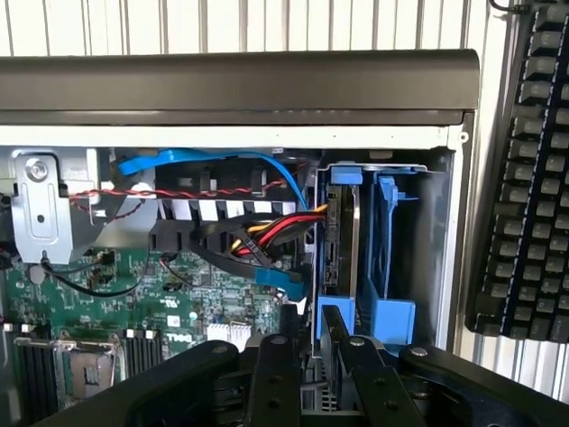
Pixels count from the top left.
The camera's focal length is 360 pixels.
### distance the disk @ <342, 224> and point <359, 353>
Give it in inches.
4.4 inches or so.

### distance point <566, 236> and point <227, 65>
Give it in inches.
12.5 inches or so.

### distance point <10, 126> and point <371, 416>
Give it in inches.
8.9 inches or so.

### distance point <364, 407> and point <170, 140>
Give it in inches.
6.2 inches or so.

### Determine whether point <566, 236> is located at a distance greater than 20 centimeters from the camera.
yes

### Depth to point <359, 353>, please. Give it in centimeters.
I'd say 9.6 centimeters.

